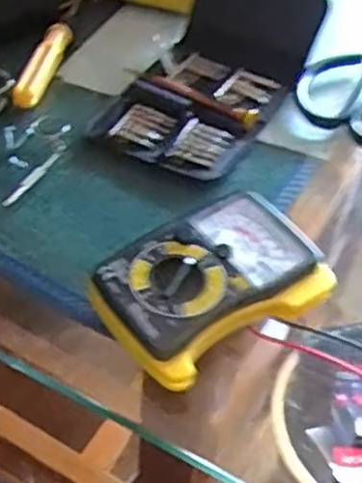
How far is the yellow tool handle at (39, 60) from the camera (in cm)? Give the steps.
Edge pixels: (66, 24), (18, 108)
True size ≈ 7.2 cm
Apparent size = √((66 − 18)² + (108 − 24)²) = 97 px
Focal length ≈ 710 px
Distance = focal length × true size ÷ apparent size = 710 × 7.2 ÷ 97 = 52.7 cm
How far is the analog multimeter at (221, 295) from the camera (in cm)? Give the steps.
Edge pixels: (119, 345), (300, 228)
True size ≈ 11.7 cm
Apparent size = √((300 − 119)² + (345 − 228)²) = 216 px
Distance = focal length × true size ÷ apparent size = 710 × 11.7 ÷ 216 = 38.5 cm
